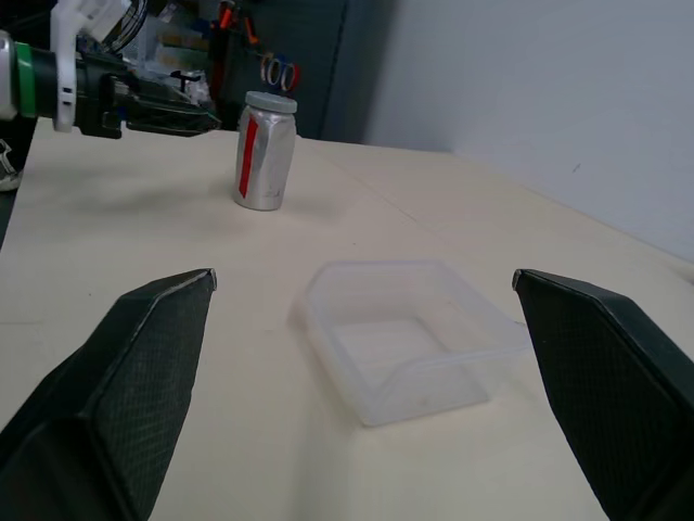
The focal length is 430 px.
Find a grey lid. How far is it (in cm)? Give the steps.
Position in the image: (261, 100)
Endpoints: (246, 97), (296, 107)
Span in pixels = √((296 − 246)² + (107 − 97)²) = 51 px
True span ≈ 4.8 cm
Distance = focal length × true span ÷ span in pixels = 430 × 4.8 ÷ 51 = 40.5 cm
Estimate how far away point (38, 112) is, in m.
0.310
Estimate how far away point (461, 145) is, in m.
0.923
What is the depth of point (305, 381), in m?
0.253
